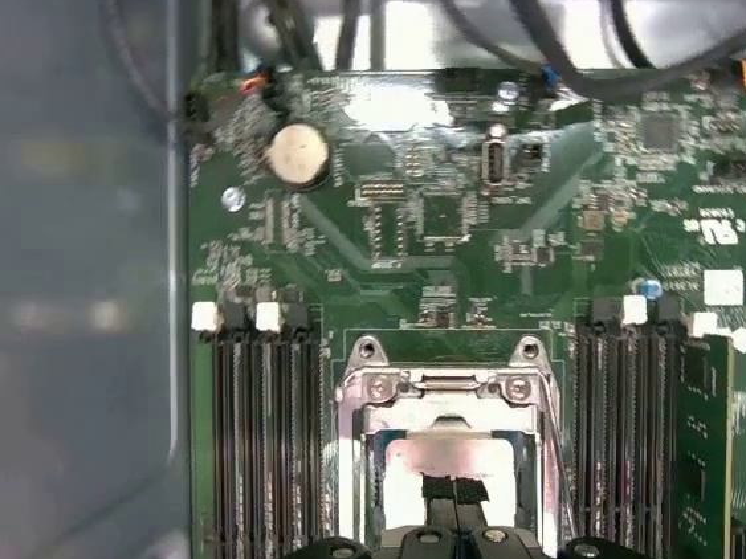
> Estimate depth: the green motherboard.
Its depth is about 18.1cm.
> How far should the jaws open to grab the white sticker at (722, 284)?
Looks like 1.4cm.
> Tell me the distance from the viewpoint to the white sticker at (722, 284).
Somewhere near 18.0cm.
